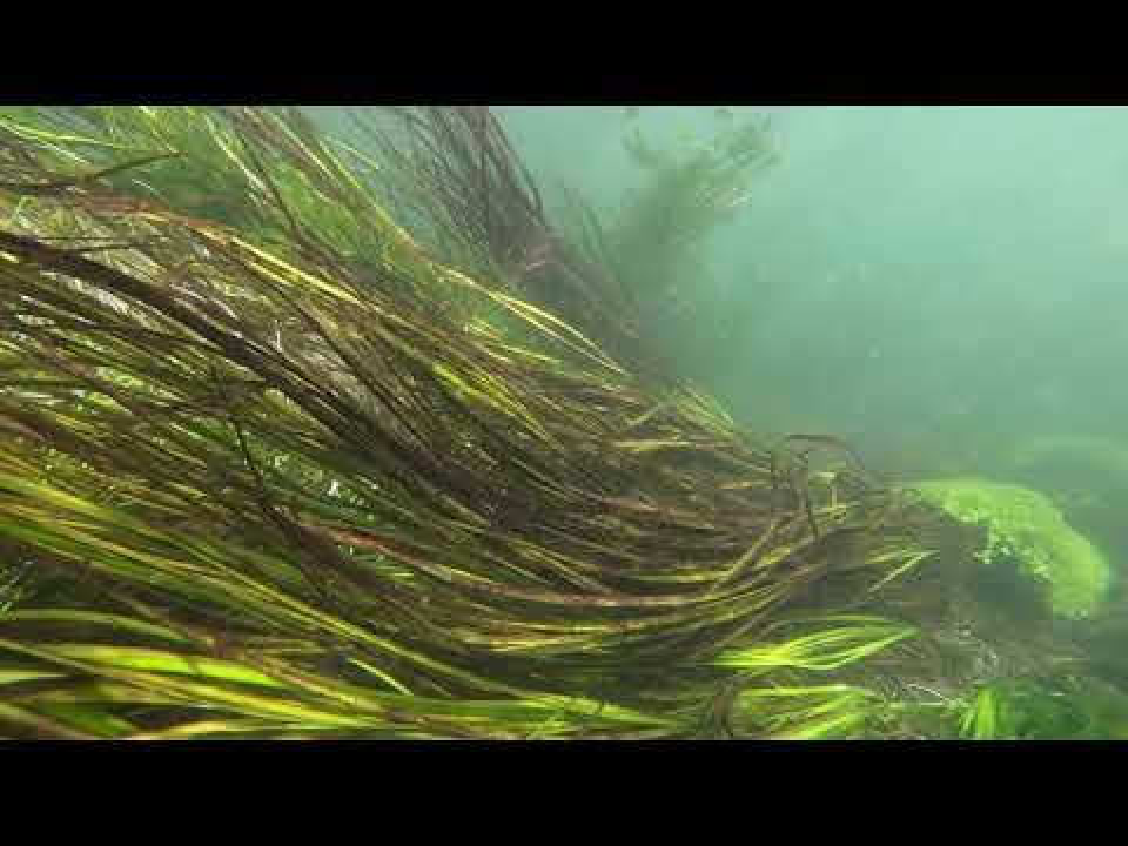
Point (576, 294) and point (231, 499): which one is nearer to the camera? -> Point (231, 499).
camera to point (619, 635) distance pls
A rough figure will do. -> 64 cm.
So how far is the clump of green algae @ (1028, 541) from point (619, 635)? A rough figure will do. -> 91 cm.
